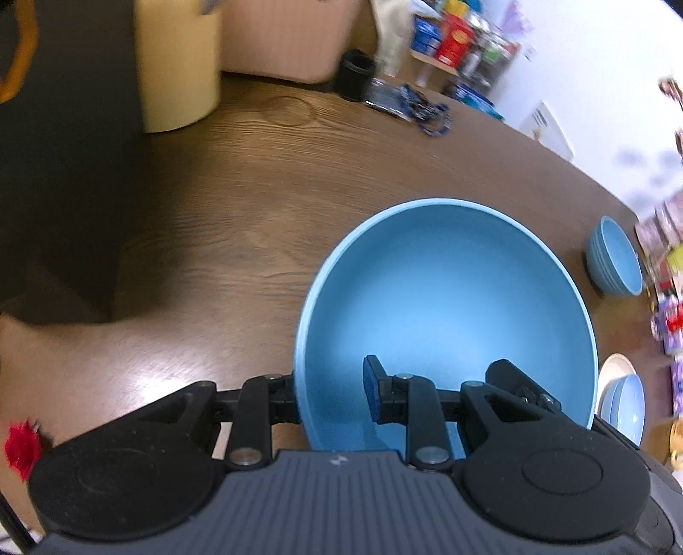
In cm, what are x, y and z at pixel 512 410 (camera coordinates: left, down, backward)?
(-4.9, 3.6, -7.6)

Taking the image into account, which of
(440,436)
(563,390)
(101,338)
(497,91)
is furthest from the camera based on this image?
(497,91)

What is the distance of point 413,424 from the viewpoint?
72 mm

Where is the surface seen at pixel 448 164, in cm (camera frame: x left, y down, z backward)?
(-16.3, -18.1, -43.3)

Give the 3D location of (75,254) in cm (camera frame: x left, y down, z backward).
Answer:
(19.2, -2.2, -17.1)

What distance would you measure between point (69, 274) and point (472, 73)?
2233 millimetres

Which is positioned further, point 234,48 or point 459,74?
point 459,74

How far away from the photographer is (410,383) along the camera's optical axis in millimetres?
96

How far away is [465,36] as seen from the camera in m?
1.249

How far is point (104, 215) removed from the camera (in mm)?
221

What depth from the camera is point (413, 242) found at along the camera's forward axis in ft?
0.501

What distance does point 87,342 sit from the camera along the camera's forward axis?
22.3 centimetres

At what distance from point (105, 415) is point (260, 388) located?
0.228 meters

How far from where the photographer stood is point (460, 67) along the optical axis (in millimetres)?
1556

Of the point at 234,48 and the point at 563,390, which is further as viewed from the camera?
the point at 234,48

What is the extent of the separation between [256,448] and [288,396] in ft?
0.114

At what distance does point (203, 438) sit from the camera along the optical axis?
0.070 metres

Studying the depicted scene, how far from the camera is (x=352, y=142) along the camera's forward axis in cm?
39.8

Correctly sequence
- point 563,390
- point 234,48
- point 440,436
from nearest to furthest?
point 440,436, point 563,390, point 234,48

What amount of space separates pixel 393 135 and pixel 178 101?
0.301 metres

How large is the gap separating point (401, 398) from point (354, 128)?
0.408 m

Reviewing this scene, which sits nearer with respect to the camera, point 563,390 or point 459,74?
point 563,390

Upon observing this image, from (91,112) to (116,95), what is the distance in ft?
0.183
